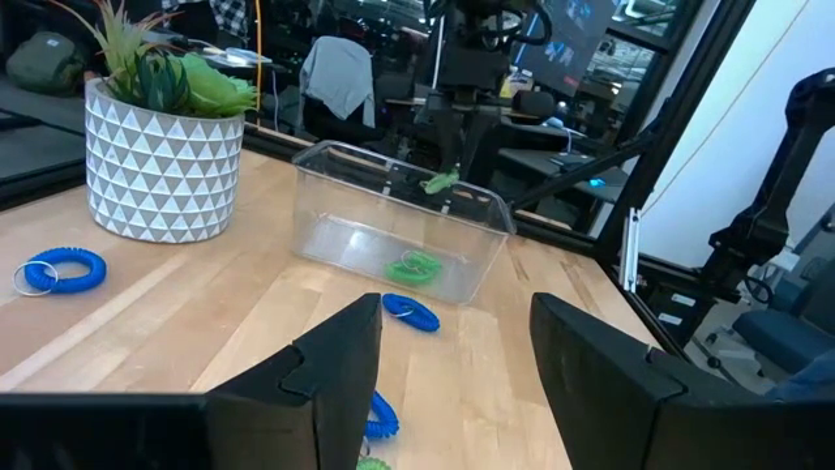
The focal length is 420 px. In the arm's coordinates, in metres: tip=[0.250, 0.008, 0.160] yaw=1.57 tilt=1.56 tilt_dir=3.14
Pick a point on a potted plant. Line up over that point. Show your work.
Potted plant: pixel (166, 106)
Spot straight below the gripper: below the picture
Gap right in the picture ~ -0.230 m
Gap up in the picture ~ 0.280 m
Picture right, in the arm's axes = (cos(yaw), sin(yaw)) = (cos(1.57), sin(1.57)) = (0.001, 1.000)
Picture up, in the arm's axes = (-sin(yaw), cos(yaw)) = (-1.000, 0.001)
Move = gap right * picture right + gap up * picture up = -0.230 * (0.001, 1.000) + 0.280 * (-1.000, 0.001) = (-0.280, -0.230) m
Goal = tip + move = (0.250, 0.008) + (-0.280, -0.230) = (-0.030, -0.222) m
Distance to move = sqrt((-0.280)**2 + (-0.230)**2) = 0.362 m
Lined up to begin with (within 0.02 m)? 0.362 >= 0.02, so no
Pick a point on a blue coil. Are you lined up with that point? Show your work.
Blue coil: pixel (54, 256)
Spot straight below the gripper: below the picture
Gap right in the picture ~ -0.264 m
Gap up in the picture ~ 0.207 m
Picture right, in the arm's axes = (cos(yaw), sin(yaw)) = (cos(1.57), sin(1.57)) = (0.001, 1.000)
Picture up, in the arm's axes = (-sin(yaw), cos(yaw)) = (-1.000, 0.001)
Move = gap right * picture right + gap up * picture up = -0.264 * (0.001, 1.000) + 0.207 * (-1.000, 0.001) = (-0.207, -0.264) m
Goal = tip + move = (0.250, 0.008) + (-0.207, -0.264) = (0.043, -0.256) m
Distance to move = sqrt((-0.207)**2 + (-0.264)**2) = 0.335 m
Lined up (within 0.02 m)? 0.335 >= 0.02, so no
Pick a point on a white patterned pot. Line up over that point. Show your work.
White patterned pot: pixel (163, 157)
Spot straight below the gripper: below the picture
Gap right in the picture ~ -0.223 m
Gap up in the picture ~ 0.270 m
Picture right, in the arm's axes = (cos(yaw), sin(yaw)) = (cos(1.57), sin(1.57)) = (0.001, 1.000)
Picture up, in the arm's axes = (-sin(yaw), cos(yaw)) = (-1.000, 0.001)
Move = gap right * picture right + gap up * picture up = -0.223 * (0.001, 1.000) + 0.270 * (-1.000, 0.001) = (-0.270, -0.223) m
Goal = tip + move = (0.250, 0.008) + (-0.270, -0.223) = (-0.020, -0.215) m
Distance to move = sqrt((-0.270)**2 + (-0.223)**2) = 0.350 m
Lined up to begin with (within 0.02 m)? 0.350 >= 0.02, so no
